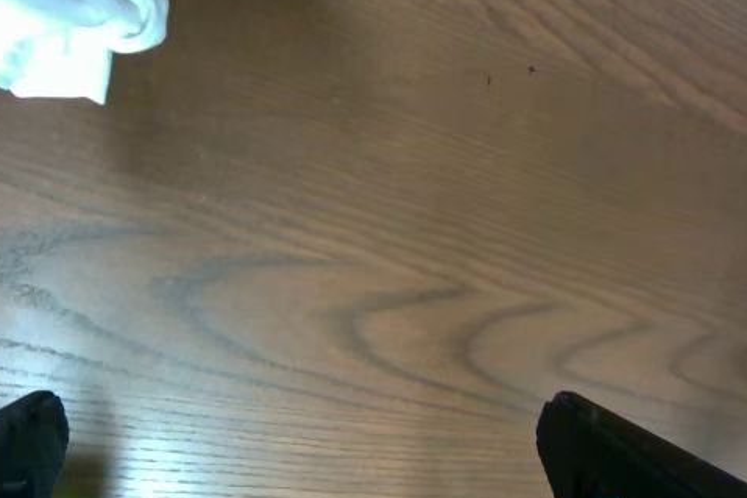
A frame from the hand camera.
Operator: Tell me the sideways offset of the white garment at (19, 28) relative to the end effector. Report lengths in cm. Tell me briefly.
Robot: Should be 11.8 cm left.
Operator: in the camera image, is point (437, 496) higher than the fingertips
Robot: No.
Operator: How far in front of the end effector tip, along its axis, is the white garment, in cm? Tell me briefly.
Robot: Approximately 15.3 cm.
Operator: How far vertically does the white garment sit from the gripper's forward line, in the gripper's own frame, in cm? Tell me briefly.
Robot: Target offset 6.0 cm up.
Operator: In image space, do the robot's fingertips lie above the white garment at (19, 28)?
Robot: No.
